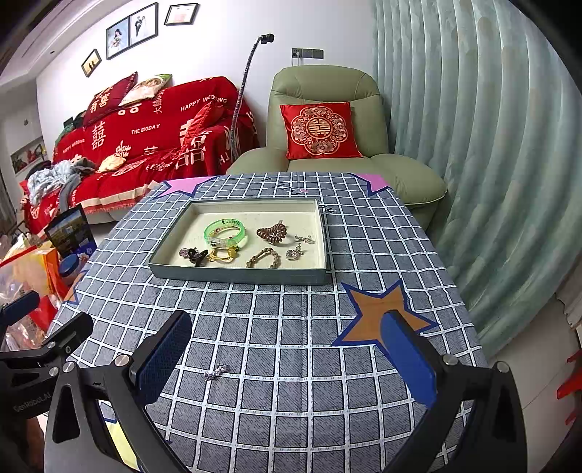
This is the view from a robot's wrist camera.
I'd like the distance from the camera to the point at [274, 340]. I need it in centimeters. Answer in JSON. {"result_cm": 26.5}
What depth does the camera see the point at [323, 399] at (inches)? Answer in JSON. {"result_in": 8.0}
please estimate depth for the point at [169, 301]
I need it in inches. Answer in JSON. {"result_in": 12.1}
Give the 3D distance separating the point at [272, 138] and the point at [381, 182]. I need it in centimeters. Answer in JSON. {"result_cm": 86.9}
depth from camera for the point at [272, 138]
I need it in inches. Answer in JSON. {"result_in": 49.0}
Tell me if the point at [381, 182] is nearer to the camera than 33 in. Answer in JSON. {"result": true}
